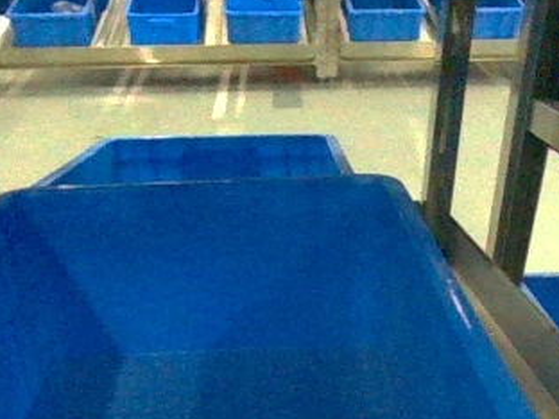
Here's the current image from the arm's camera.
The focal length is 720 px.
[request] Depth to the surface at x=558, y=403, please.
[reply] 614 millimeters
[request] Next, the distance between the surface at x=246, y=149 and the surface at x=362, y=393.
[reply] 538 millimeters
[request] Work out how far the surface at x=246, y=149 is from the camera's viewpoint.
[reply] 1053 millimeters
